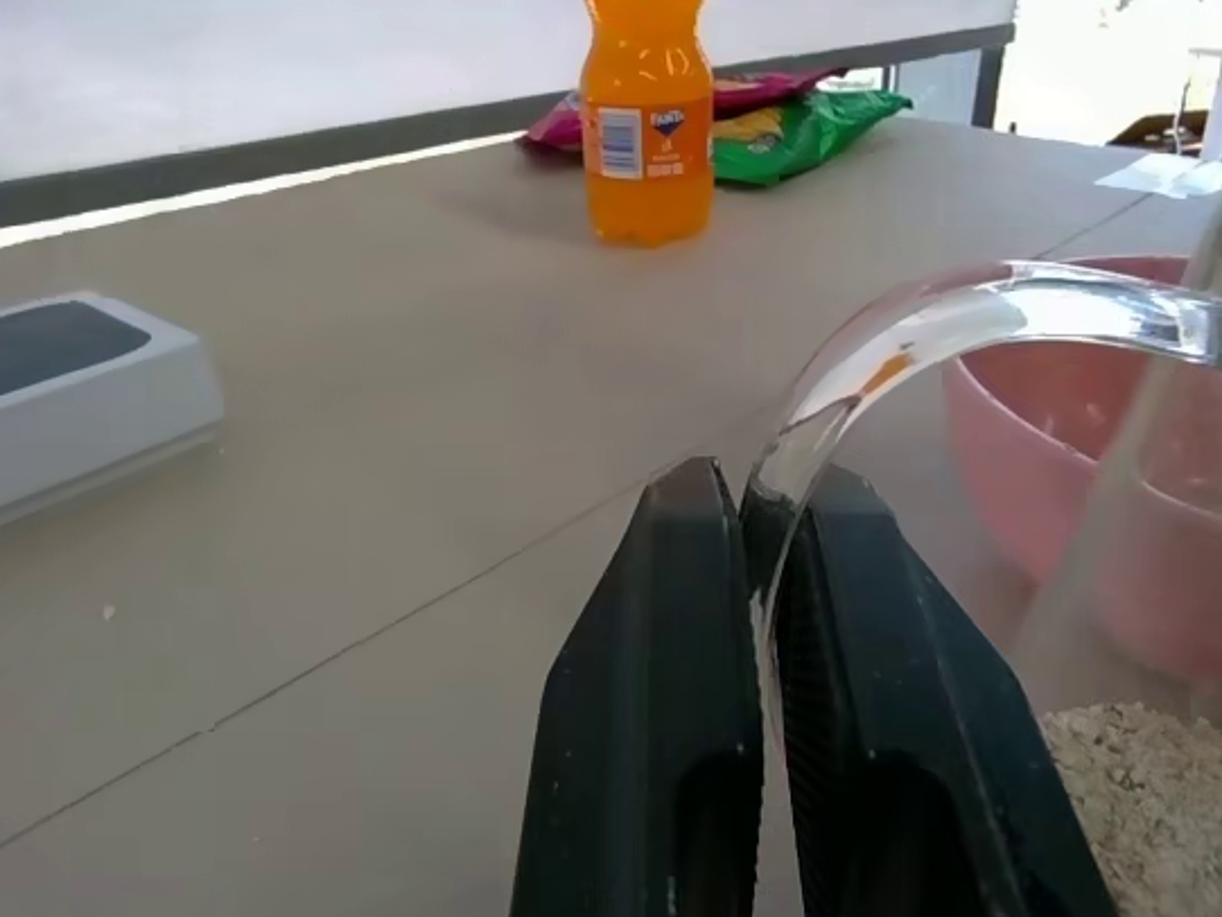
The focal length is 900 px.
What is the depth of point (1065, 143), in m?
0.630
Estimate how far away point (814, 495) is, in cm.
7.9
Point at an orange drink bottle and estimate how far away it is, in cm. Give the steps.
Position in the image: (649, 64)
Edges: (588, 55), (705, 55)
Apparent size = 705 - 588 = 117 px
Real size ~ 5.5 cm
Depth = focal length * real size / apparent size = 900 * 5.5 / 117 = 42.3 cm
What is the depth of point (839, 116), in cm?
60.1
